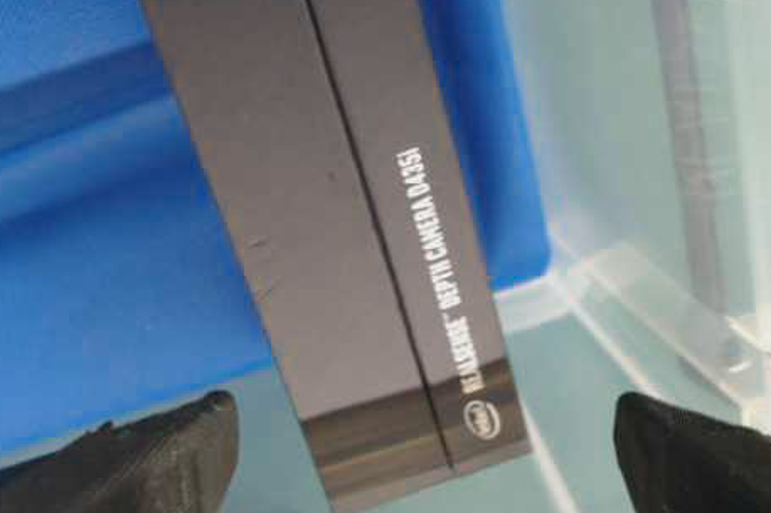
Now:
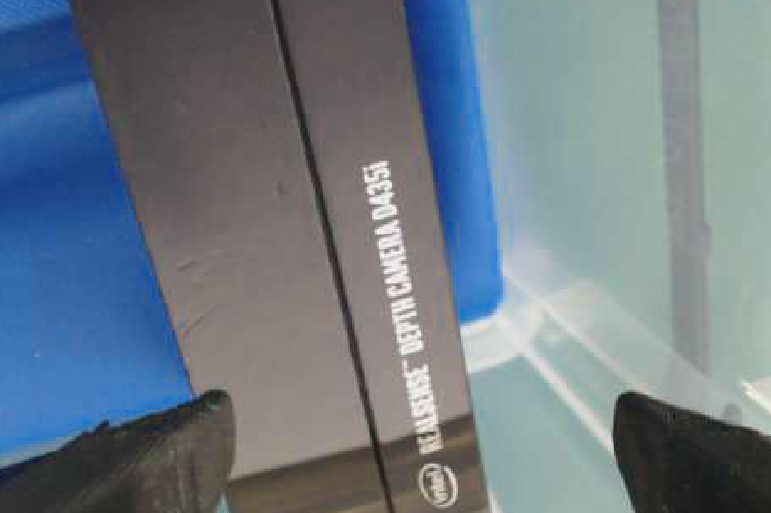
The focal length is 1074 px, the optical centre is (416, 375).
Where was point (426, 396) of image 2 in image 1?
[466, 343]
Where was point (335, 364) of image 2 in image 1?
[386, 319]
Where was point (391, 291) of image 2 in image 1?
[429, 256]
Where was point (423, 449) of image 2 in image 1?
[466, 389]
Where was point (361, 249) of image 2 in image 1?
[400, 222]
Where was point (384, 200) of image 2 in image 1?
[418, 180]
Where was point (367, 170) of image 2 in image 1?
[401, 156]
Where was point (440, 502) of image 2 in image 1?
[484, 433]
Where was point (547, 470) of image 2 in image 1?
[587, 408]
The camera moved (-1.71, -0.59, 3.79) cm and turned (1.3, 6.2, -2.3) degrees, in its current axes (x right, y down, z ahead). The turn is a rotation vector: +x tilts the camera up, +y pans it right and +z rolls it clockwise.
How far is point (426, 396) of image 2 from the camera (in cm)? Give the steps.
In image 1: (466, 343)
Lens distortion: small
With the camera's turn undone = (466, 343) rotated by (-1.3, -6.2, 2.3) degrees = (350, 367)
Disparity in x = 350 - 426 = -76 px
Pixels from centre = 350 - 416 = -66 px
Depth = (focal length * move right - pixels from centre * move ahead) / disparity = (1074 * (-1.71) - (-66) * 3.79) / (-76) = (-1836.54 - (-250.14)) / (-76) = -1586.4 / (-76) = 20.9 cm
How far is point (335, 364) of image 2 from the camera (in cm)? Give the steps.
In image 1: (386, 319)
Lens distortion: small
With the camera's turn undone = (386, 319) rotated by (-1.3, -6.2, 2.3) degrees = (271, 340)
Disparity in x = 271 - 335 = -64 px
Pixels from centre = 271 - 416 = -145 px
Depth = (focal length * move right - pixels from centre * move ahead) / disparity = (1074 * (-1.71) - (-145) * 3.79) / (-64) = (-1836.54 - (-549.55)) / (-64) = -1286.99 / (-64) = 20.1 cm
